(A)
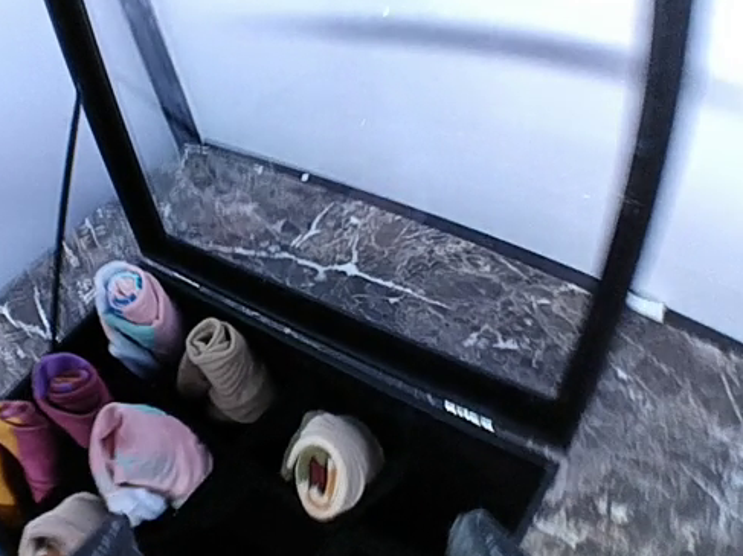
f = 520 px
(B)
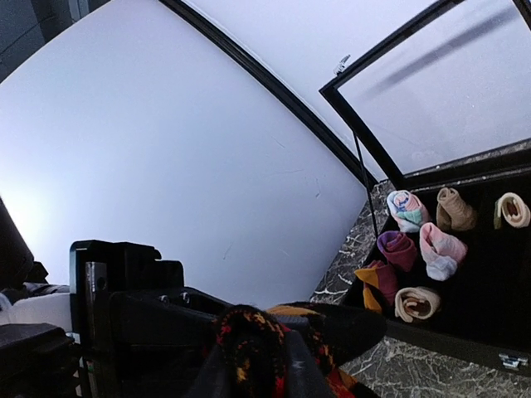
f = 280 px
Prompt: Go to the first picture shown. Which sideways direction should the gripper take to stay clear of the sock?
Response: right

